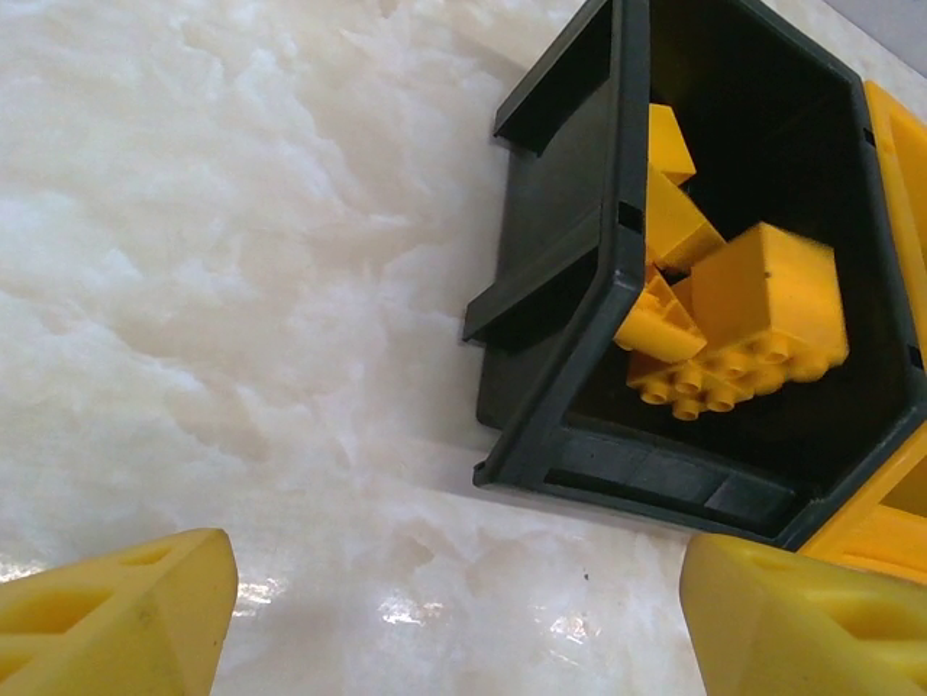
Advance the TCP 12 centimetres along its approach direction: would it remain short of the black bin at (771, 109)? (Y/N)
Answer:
Y
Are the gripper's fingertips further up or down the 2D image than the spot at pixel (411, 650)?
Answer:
up
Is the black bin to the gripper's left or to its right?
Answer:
right
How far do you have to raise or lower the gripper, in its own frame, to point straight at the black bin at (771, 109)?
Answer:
up 6.0 centimetres
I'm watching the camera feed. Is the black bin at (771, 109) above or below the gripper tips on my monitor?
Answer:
above
